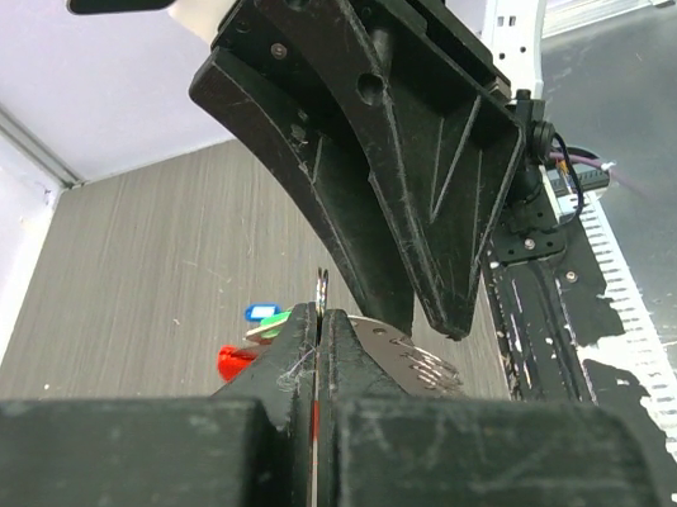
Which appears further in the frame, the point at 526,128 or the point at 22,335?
the point at 22,335

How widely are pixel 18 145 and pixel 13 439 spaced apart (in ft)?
3.315

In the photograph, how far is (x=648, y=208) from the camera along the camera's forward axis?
52.2 cm

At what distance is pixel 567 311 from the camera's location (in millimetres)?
492

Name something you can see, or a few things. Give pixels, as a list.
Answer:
- thin silvery metal keyring (320, 289)

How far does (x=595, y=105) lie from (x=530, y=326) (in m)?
0.305

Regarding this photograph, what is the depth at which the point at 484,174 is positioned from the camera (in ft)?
0.582

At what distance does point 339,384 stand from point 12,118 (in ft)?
3.180

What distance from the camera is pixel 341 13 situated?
0.135 m

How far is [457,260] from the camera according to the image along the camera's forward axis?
0.517 ft

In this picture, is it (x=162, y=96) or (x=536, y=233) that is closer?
(x=536, y=233)

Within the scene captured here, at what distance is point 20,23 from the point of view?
70.4 cm

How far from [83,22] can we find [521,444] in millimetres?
851

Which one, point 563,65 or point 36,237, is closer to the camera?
point 563,65

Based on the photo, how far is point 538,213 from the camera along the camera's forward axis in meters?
0.550

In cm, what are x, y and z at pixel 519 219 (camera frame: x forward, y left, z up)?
(55.1, -19.8, 3.7)

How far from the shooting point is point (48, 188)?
2.984 ft

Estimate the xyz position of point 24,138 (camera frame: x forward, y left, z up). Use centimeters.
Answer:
(85.7, 55.6, 20.3)
